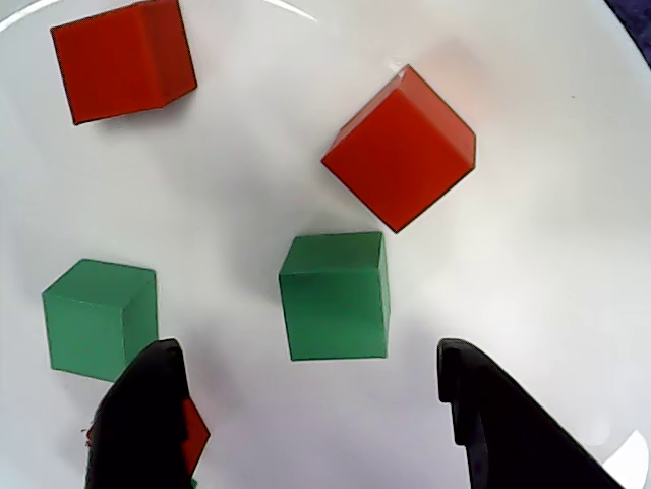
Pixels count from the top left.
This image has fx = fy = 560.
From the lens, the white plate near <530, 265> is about 120 mm away.
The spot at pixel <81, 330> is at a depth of 113 mm.
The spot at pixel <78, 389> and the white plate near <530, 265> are 142 mm apart.
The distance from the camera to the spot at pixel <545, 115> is 107 mm.
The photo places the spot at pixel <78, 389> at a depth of 154 mm.
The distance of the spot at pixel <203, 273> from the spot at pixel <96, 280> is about 28 mm.
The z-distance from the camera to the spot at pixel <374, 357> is 114 mm.
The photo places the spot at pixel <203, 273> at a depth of 131 mm.
